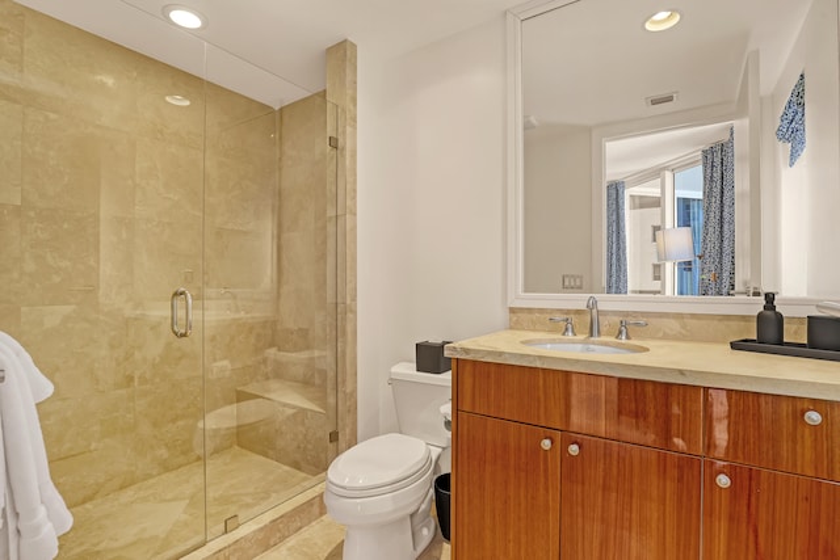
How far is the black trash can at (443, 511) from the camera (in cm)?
168.6
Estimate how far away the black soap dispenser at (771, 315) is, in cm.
123.9
